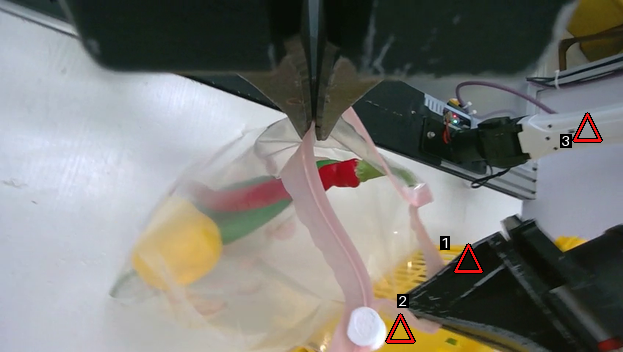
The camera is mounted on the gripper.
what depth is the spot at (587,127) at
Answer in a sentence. From the viewpoint of this photo, the spot at (587,127) is 45 centimeters away.
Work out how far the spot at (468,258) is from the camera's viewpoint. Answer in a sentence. Looking through the camera, the spot at (468,258) is about 22 centimeters away.
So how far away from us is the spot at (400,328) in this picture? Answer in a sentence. Measured from the camera, the spot at (400,328) is 38 centimeters away.
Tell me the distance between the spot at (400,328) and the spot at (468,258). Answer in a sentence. The 3D distance between the spot at (400,328) and the spot at (468,258) comes to 20 centimeters.
